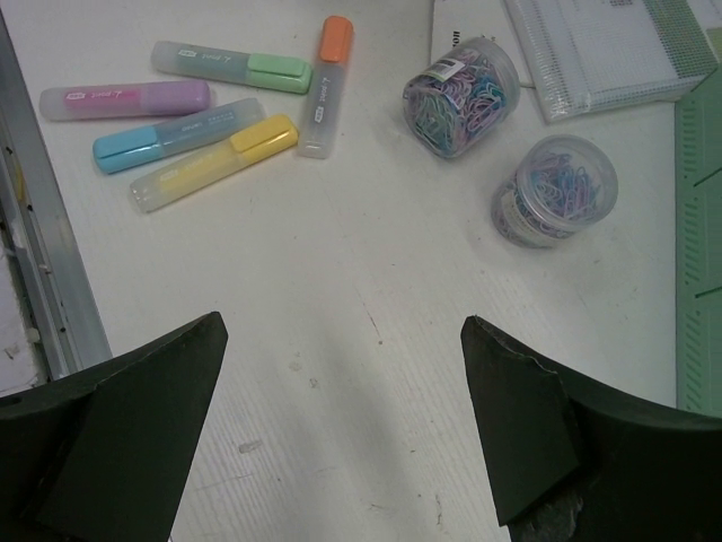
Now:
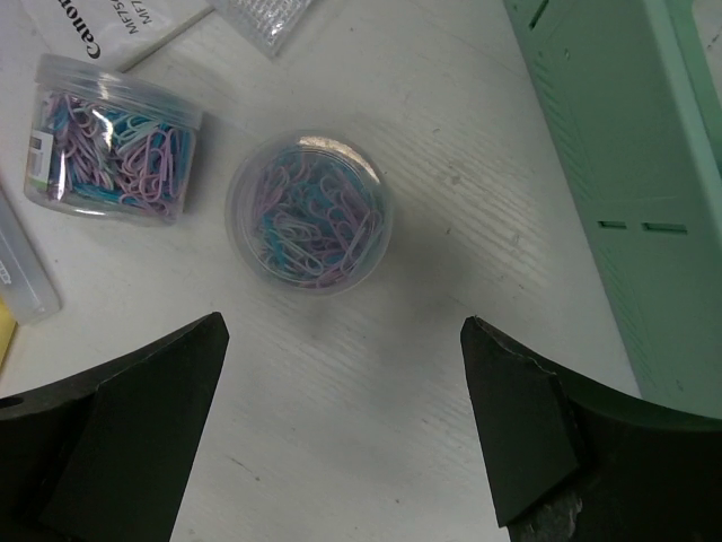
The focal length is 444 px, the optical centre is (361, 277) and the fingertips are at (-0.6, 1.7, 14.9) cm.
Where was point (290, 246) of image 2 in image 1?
[538, 193]
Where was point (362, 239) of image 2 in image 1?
[576, 216]
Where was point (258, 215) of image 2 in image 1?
[529, 169]
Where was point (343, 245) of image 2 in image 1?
[566, 212]
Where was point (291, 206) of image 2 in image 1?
[551, 176]
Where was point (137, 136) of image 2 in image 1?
[487, 96]
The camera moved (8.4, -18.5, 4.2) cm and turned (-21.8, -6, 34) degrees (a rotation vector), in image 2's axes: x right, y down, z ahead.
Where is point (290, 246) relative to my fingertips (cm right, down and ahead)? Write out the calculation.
In image 1: (538, 193)
Lens distortion: small
Corrected for the turn = (538, 193) rotated by (21.8, 6, -34) degrees = (480, -138)
Disparity in y = -138 - 246 = -384 px
Pixels from centre = -138 - 277 = -415 px
Depth = (focal length * move down - pixels from centre * move ahead) / disparity = (444 * (-18.5) - (-415) * 4.2) / (-384) = (-8214 - (-1743)) / (-384) = -6471 / (-384) = 16.9 cm
Right of the camera = (x - centre x) * depth / focal length = (290 - 361) * 16.9 / 444 = -2.7 cm
Down from the camera = (y - centre y) * depth / focal length = (246 - 277) * 16.9 / 444 = -1.2 cm
From the fingertips = (right, down, depth) - fingertips = (-2.7, -1.2, 16.9) - (-0.6, 1.7, 14.9) = (-2.1, -2.9, 2.0) cm
Between the fingers? no
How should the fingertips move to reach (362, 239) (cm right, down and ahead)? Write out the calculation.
In image 1: (576, 216)
Lens distortion: small
Corrected for the turn = (576, 216) rotated by (21.8, 6, -34) degrees = (537, -142)
Disparity in y = -142 - 239 = -381 px
Pixels from centre = -142 - 277 = -419 px
Depth = (focal length * move down - pixels from centre * move ahead) / disparity = (444 * (-18.5) - (-419) * 4.2) / (-381) = (-8214 - (-1759.8)) / (-381) = -6454.2 / (-381) = 16.9 cm
Right of the camera = (x - centre x) * depth / focal length = (362 - 361) * 16.9 / 444 = 0.0 cm
Down from the camera = (y - centre y) * depth / focal length = (239 - 277) * 16.9 / 444 = -1.4 cm
From the fingertips = (right, down, depth) - fingertips = (0.0, -1.4, 16.9) - (-0.6, 1.7, 14.9) = (0.6, -3.1, 2.0) cm
Between the fingers? no
